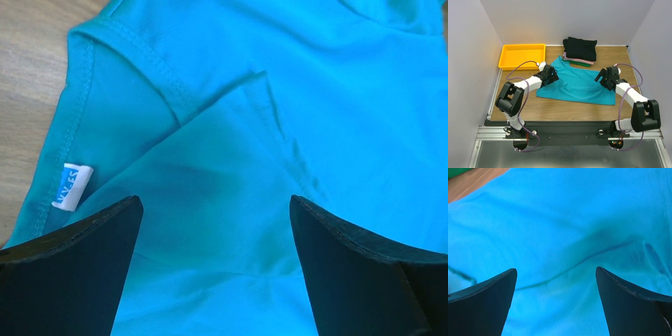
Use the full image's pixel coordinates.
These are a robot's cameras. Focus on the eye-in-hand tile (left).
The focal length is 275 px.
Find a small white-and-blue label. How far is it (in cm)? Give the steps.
Pixel: (72, 187)
Endpoints: (65, 210), (79, 165)
Size in pixels = √((79 - 65)² + (210 - 165)²) = 47 px
Actual size ≈ 2.6 cm
Distance = focal length × actual size / size in pixels = 275 × 2.6 / 47 = 15.2 cm
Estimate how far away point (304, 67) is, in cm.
18.7
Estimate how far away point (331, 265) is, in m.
0.095
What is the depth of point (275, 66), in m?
0.181
